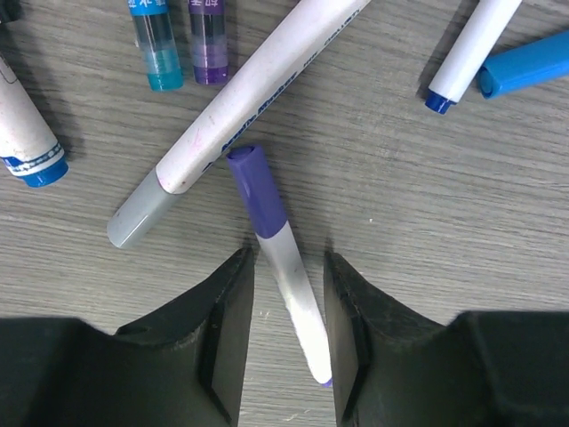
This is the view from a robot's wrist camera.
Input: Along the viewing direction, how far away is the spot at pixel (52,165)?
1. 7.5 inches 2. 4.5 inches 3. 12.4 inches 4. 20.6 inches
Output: 2
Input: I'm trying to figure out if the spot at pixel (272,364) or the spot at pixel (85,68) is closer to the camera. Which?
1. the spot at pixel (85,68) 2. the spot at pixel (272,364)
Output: 1
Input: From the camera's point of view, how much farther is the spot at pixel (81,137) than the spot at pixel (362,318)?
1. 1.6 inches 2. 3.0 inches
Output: 1
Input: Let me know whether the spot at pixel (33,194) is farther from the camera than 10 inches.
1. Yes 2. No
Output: 2
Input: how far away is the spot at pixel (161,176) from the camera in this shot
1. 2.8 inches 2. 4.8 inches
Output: 2
